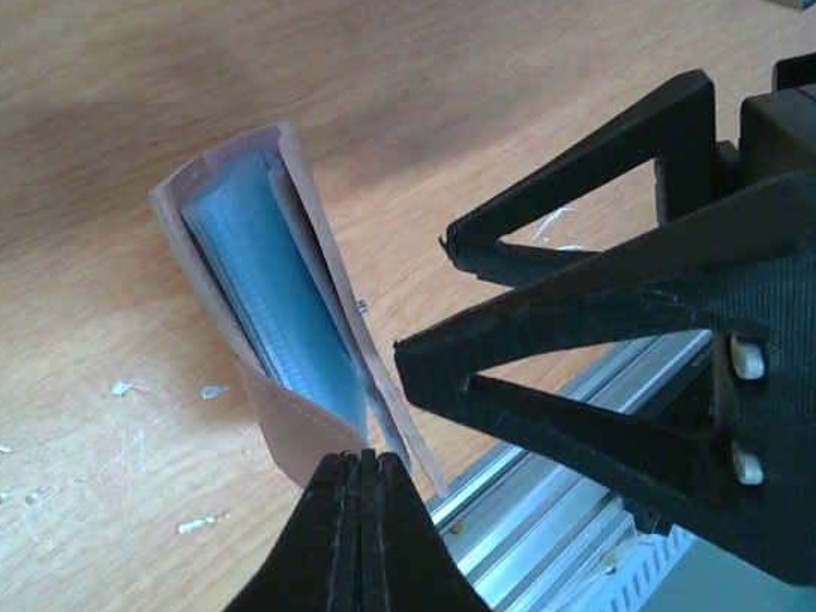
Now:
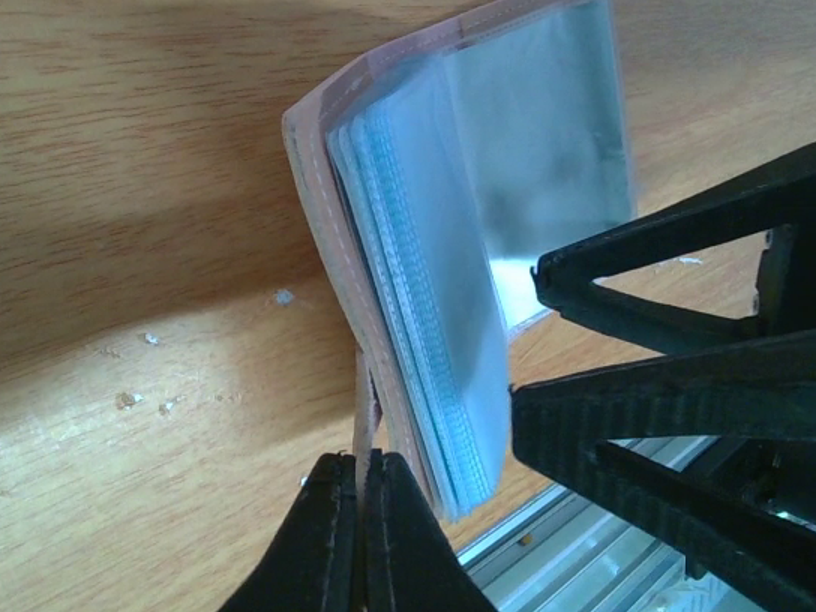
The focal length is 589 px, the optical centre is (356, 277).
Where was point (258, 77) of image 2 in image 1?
[46, 226]
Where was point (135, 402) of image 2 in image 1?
[3, 500]
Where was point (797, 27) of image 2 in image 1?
[639, 3]
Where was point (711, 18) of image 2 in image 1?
[527, 28]
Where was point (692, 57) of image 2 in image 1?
[513, 69]
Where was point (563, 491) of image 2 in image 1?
[483, 479]
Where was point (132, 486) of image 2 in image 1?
[18, 563]
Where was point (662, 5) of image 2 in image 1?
[462, 35]
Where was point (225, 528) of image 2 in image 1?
[114, 579]
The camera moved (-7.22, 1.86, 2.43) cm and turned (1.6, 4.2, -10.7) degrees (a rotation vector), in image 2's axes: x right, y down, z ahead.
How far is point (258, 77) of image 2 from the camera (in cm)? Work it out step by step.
Same point in image 1: (46, 226)
Lens distortion: small
With the camera's turn undone = (46, 226) rotated by (-1.6, -4.2, 10.7) degrees = (4, 178)
Shift in x = 4 − 258 = -254 px
Pixels from centre = 4 − 356 = -352 px
Depth = (focal length × move right − pixels from centre × move ahead) ÷ shift = (589 × (-7.22) − (-352) × 2.43) ÷ (-254) = (-4252.58 − (-855.36)) ÷ (-254) = -3397.22 ÷ (-254) = 13.4 cm
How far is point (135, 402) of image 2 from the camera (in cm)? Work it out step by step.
Same point in image 1: (3, 500)
Lens distortion: small
With the camera's turn undone = (3, 500) rotated by (-1.6, -4.2, 10.7) degrees = (-102, 453)
Shift in x = -102 − 135 = -237 px
Pixels from centre = -102 − 356 = -458 px
Depth = (focal length × move right − pixels from centre × move ahead) ÷ shift = (589 × (-7.22) − (-458) × 2.43) ÷ (-237) = (-4252.58 − (-1112.94)) ÷ (-237) = -3139.64 ÷ (-237) = 13.2 cm
